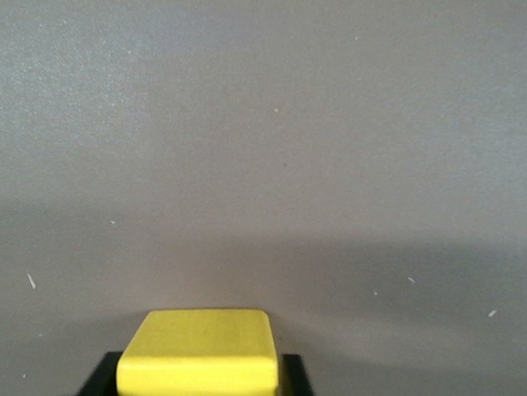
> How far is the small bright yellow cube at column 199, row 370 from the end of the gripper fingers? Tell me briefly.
The small bright yellow cube at column 199, row 370 sits 4.0 centimetres from the gripper's fingertips.
